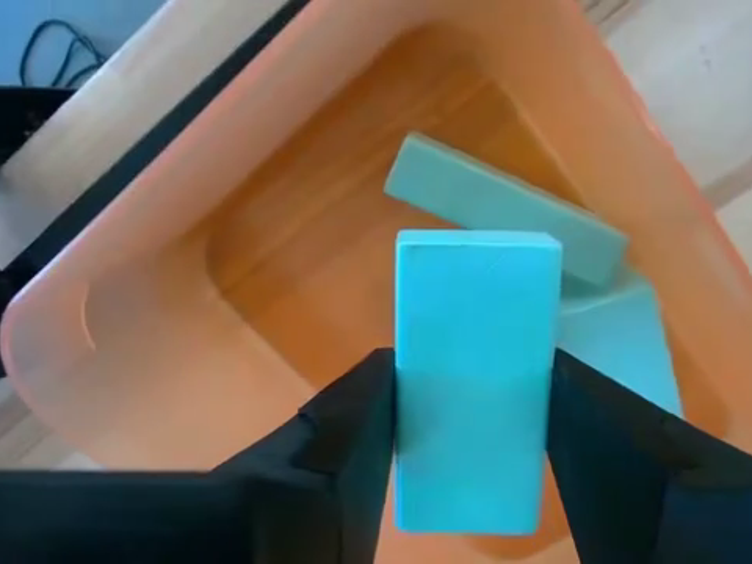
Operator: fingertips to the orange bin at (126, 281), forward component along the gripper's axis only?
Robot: In the pointing direction, the distance still to close between the jaws and the orange bin at (126, 281) is 2.6 cm.
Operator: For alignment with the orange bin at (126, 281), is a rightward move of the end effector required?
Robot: Nope.
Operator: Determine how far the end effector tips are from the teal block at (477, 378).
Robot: Measured from the fingertips, the teal block at (477, 378) is 1.6 cm away.
